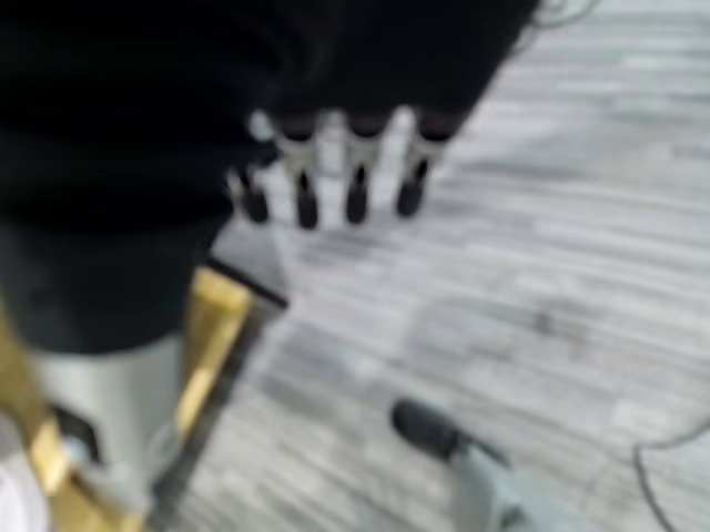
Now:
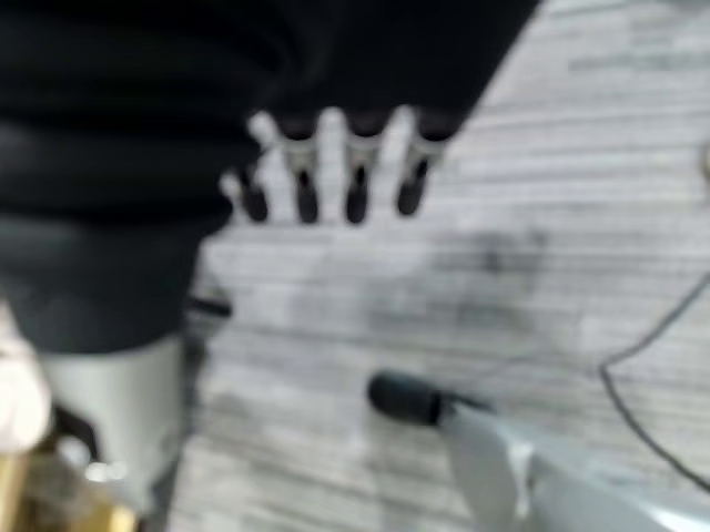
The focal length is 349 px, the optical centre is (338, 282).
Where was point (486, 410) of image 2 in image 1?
[499, 461]
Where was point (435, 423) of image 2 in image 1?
[447, 458]
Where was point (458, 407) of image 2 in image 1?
[472, 450]
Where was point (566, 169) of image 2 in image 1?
[640, 251]
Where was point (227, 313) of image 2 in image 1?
[284, 305]
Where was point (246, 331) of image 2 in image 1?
[297, 327]
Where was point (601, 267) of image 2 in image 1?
[651, 357]
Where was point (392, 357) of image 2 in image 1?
[422, 385]
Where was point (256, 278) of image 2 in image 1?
[317, 281]
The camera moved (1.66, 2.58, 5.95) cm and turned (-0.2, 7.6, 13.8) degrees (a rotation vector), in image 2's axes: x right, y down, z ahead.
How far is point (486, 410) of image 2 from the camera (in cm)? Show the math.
Same point in image 1: (499, 461)
Lens distortion: small
Corrected for the turn = (499, 461) rotated by (0.2, -7.6, -13.8) degrees = (481, 414)
Parallax in x = 481 − 486 = -5 px, too small to triangulate
Depth ≈ 52.2 cm
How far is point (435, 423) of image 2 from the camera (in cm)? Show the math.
Same point in image 1: (447, 458)
Lens distortion: small
Corrected for the turn = (447, 458) rotated by (0.2, -7.6, -13.8) degrees = (435, 425)
Parallax in y = 425 − 423 = 2 px, too small to triangulate
Depth ≈ 48.3 cm
